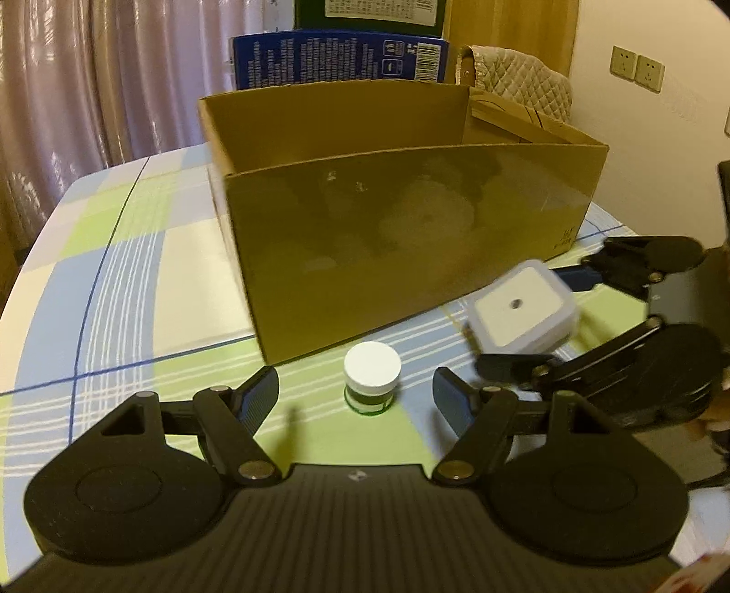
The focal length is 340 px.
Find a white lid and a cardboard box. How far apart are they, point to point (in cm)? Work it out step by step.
White lid: at (371, 363), depth ~ 17.9 cm
Cardboard box: at (368, 202), depth ~ 15.9 cm
Offset in the image plane ~ 8.1 cm
Depth offset = 17.9 - 15.9 = 2.0 cm
Straight-line distance = sqrt(offset in the image plane**2 + depth offset**2) = sqrt(8.1**2 + 2.0**2) = 8.3 cm
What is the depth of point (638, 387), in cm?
9.9
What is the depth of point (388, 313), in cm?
22.7
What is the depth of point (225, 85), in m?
1.078
